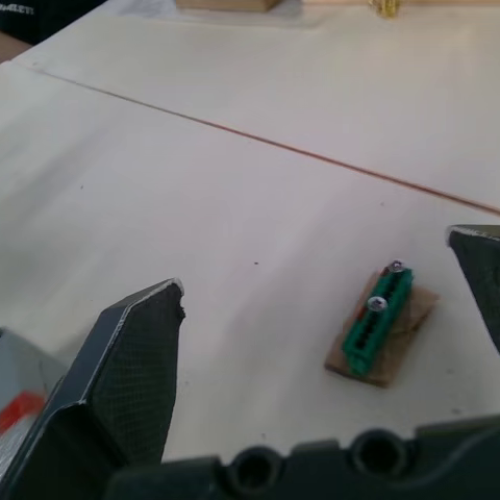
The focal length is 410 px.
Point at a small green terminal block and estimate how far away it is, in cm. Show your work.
Pixel: (370, 330)
Opposite edges: (350, 367), (404, 265)
Size in the image = sqrt((404 - 350)**2 + (367 - 265)**2) = 115 px
True size ~ 4.3 cm
Distance from the camera = focal length * true size / size in the image = 410 * 4.3 / 115 = 15.3 cm
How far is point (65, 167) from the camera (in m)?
0.283
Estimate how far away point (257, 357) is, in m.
0.156
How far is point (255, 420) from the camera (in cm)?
14.1
